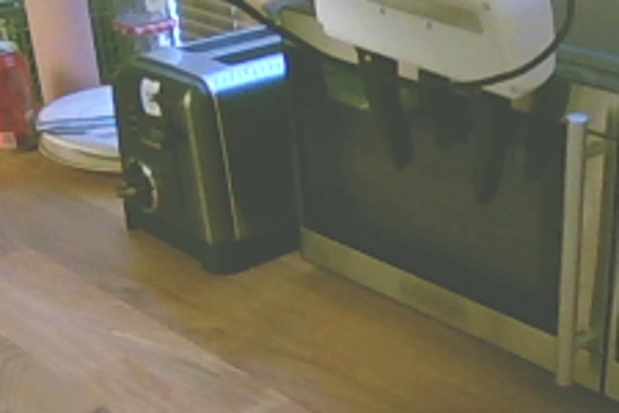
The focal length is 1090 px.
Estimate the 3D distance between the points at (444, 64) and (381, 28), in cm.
6.1
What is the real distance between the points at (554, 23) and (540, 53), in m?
0.021
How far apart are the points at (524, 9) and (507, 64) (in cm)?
3.4
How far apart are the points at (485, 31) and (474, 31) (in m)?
0.010
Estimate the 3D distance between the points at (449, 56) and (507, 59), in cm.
5.7
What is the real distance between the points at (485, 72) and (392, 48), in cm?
8.9
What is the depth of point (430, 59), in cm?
71.9
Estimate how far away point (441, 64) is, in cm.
71.4
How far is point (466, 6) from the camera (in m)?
0.673
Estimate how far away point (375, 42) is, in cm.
75.3
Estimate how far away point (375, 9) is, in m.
0.735
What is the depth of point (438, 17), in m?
0.693
